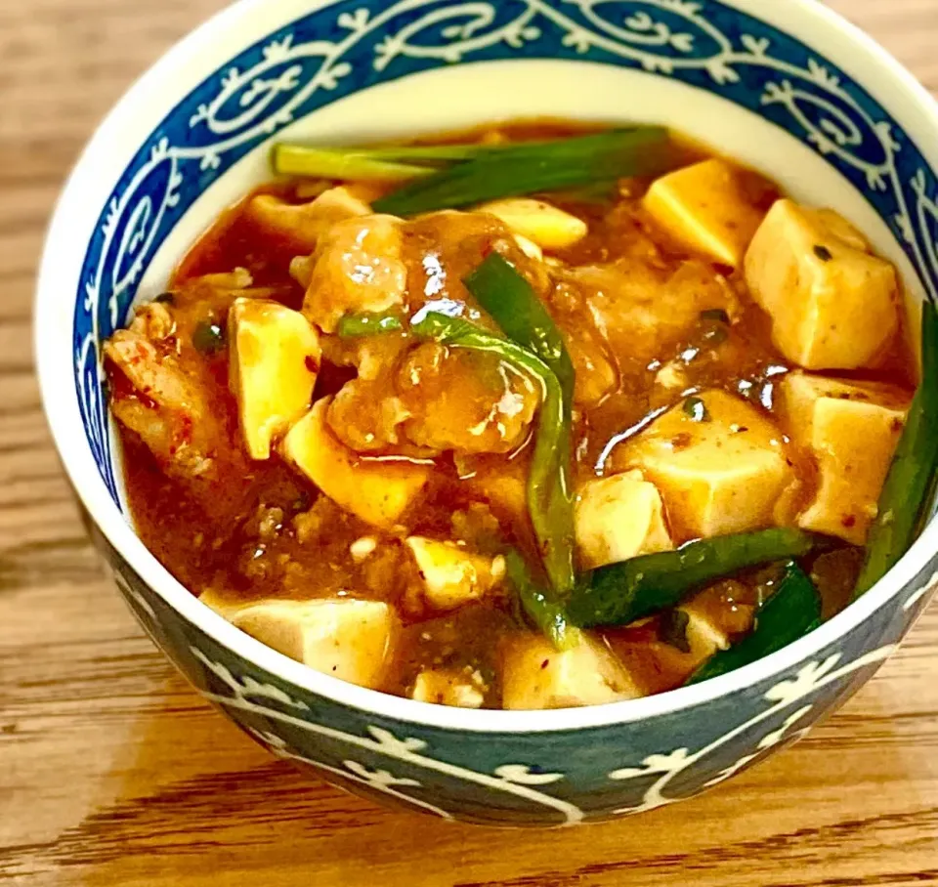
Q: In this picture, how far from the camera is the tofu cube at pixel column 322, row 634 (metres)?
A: roughly 0.24m
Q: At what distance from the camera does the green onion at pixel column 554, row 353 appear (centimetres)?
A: roughly 26cm
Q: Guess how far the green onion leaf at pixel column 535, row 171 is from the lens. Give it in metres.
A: roughly 0.30m
